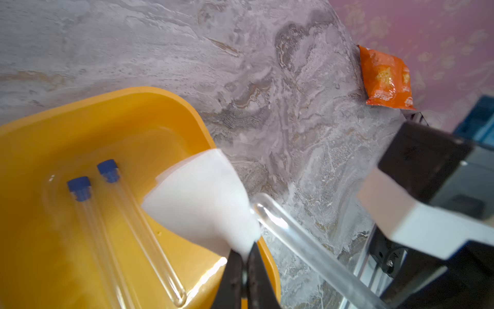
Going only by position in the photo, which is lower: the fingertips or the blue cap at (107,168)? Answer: The fingertips are lower in the photo.
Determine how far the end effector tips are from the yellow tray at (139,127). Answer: The gap from the gripper tips to the yellow tray at (139,127) is around 175 mm.
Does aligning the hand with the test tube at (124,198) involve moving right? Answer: no
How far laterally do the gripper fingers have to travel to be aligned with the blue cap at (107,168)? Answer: To line the gripper up with the blue cap at (107,168), it needs to move 139 mm to the left.
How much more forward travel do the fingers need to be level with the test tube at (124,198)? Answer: For the fingertips to be even with the test tube at (124,198), the arm must advance 80 mm.
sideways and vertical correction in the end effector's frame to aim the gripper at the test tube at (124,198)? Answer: To center the test tube at (124,198) on the tool axis, the gripper moves 127 mm to the left and 36 mm down.
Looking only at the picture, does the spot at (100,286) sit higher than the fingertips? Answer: No.
